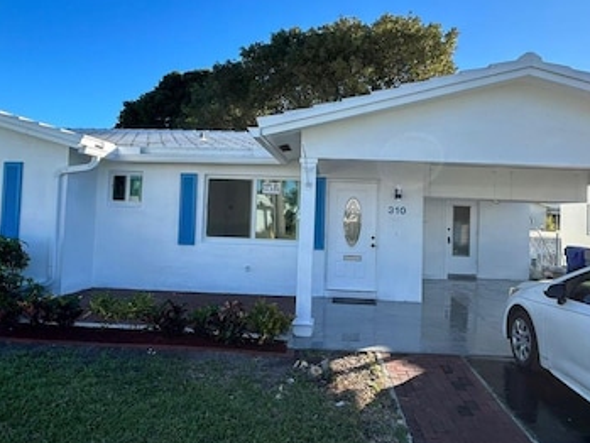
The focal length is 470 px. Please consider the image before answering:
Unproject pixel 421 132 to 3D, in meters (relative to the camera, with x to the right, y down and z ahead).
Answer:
(1.70, -1.19, 6.19)

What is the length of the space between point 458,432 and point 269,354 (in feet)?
8.32

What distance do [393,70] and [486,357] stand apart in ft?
47.6

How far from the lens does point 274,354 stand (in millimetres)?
5928

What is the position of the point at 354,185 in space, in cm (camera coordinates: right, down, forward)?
(122, -76, 951)

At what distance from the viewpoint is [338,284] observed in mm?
9625

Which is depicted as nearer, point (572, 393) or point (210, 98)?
point (572, 393)

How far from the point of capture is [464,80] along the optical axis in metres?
5.83

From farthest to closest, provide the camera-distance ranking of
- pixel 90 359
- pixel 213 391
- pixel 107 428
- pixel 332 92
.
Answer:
1. pixel 332 92
2. pixel 90 359
3. pixel 213 391
4. pixel 107 428

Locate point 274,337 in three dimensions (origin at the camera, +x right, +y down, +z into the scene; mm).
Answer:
(-244, 1482, 6263)

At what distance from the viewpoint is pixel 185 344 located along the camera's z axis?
616cm

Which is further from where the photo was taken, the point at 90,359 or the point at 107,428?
the point at 90,359

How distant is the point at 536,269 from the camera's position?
49.0 feet

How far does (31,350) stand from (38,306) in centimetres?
99

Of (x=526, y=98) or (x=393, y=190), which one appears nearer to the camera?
(x=526, y=98)

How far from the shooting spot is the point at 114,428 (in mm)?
3874

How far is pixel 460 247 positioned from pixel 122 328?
10.1 metres

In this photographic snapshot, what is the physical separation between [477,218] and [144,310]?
406 inches

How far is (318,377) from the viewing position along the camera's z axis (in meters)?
5.16

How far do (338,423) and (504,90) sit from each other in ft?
15.3

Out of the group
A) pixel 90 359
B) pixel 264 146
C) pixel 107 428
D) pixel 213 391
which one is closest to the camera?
pixel 107 428

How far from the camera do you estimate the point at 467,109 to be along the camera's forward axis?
20.1 feet

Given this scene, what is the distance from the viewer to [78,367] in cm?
528
